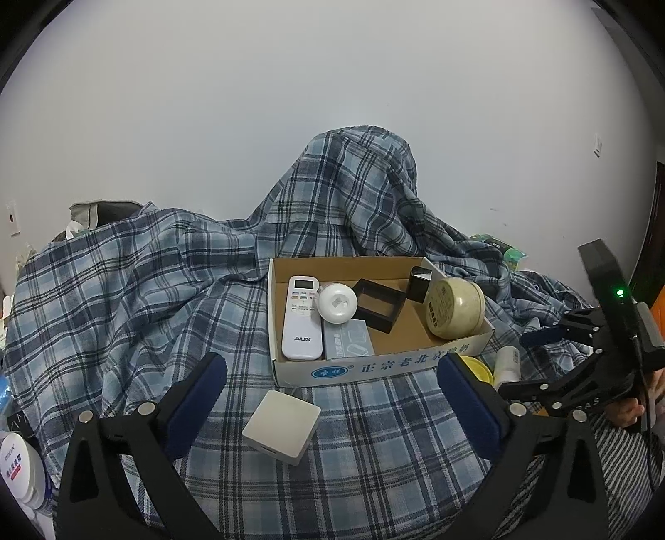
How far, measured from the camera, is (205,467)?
13.4cm

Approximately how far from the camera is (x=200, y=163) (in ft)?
1.255

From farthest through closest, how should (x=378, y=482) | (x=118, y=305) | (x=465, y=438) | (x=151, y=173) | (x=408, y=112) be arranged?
(x=408, y=112) → (x=151, y=173) → (x=118, y=305) → (x=465, y=438) → (x=378, y=482)

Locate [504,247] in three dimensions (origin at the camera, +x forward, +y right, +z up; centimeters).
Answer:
(46.4, 37.6, 7.3)

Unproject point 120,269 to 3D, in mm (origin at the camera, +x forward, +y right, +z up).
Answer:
(243, -268, 14)

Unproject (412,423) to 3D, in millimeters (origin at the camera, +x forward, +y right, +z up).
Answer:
(188, 70, -122)

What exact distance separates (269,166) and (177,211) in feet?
0.604

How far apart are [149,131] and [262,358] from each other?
0.446 m

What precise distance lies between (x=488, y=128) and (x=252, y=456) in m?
0.718

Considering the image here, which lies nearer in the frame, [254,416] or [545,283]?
[254,416]

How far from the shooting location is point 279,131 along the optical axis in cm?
39.0

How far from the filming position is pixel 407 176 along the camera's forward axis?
342mm

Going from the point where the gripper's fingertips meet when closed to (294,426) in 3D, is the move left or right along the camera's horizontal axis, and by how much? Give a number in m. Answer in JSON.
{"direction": "left", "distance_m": 0.026}

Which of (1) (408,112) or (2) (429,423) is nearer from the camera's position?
(2) (429,423)

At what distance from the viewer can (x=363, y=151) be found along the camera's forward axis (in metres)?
0.311

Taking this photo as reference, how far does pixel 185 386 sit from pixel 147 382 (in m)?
0.150

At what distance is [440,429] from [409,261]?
0.260 metres

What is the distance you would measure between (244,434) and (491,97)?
74.4 centimetres

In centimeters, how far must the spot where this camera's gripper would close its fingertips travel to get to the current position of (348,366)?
8.8

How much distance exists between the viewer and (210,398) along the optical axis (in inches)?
3.36

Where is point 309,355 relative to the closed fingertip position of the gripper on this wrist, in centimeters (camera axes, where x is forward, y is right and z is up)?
(10.4, -2.0, -3.6)

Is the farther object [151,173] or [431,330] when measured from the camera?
[151,173]

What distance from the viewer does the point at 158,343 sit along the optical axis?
229 millimetres

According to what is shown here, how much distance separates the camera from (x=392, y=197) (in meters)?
0.342

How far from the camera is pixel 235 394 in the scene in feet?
0.654

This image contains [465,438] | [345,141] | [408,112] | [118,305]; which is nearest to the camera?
[465,438]

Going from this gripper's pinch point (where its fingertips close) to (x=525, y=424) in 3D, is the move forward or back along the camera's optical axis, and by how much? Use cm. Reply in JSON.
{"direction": "back", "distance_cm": 7.9}
